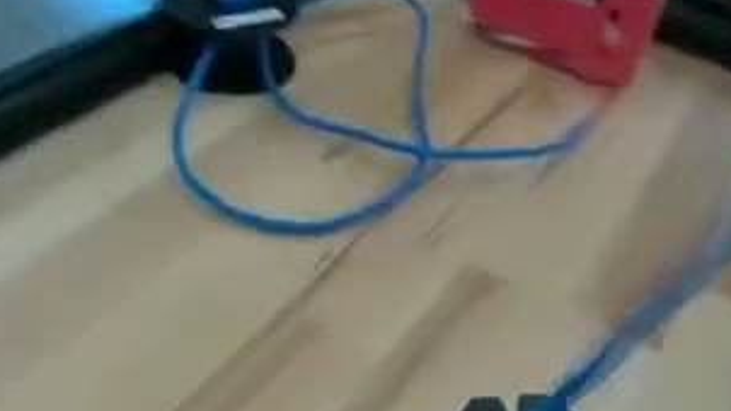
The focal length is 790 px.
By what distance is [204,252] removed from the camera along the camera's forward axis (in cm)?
31.9

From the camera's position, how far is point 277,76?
0.42 metres

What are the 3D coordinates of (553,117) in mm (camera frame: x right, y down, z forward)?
(106, -49, 442)

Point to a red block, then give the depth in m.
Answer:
[570,3], 0.458 m

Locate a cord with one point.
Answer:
(700, 269)

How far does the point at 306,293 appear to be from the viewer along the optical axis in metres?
0.31

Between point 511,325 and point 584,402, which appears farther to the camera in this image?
point 511,325

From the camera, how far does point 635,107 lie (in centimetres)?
46.7

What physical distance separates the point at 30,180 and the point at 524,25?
0.29 meters

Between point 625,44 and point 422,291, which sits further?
point 625,44

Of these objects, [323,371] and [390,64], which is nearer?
[323,371]

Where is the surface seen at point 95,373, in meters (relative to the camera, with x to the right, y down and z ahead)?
(-0.091, 0.057, 0.265)

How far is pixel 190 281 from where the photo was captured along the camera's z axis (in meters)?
0.30

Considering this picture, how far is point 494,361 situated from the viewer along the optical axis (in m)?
0.29

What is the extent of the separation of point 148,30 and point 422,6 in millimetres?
190

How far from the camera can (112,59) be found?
0.39m

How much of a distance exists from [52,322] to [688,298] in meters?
0.26

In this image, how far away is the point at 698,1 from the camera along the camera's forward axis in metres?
0.56
